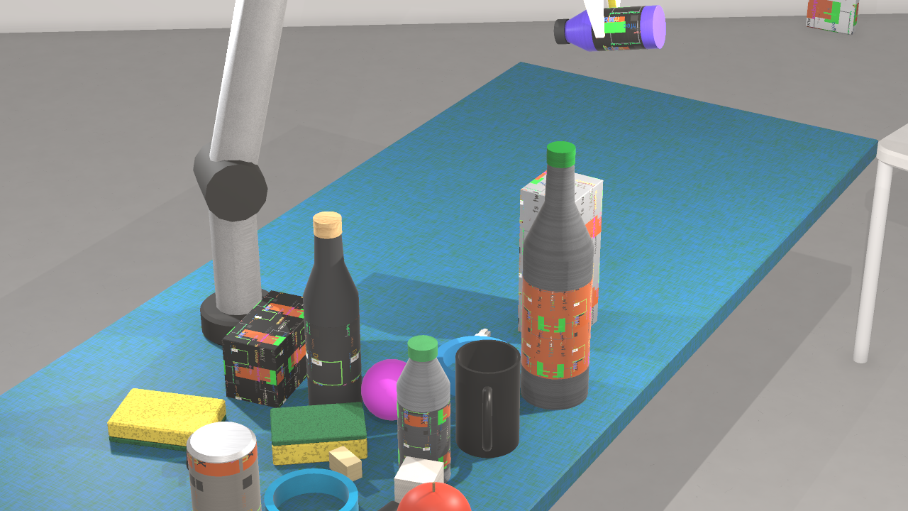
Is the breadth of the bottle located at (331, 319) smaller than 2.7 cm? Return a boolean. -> False
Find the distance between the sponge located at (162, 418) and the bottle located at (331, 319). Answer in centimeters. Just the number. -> 21
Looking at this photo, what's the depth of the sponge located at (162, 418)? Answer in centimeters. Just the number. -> 178
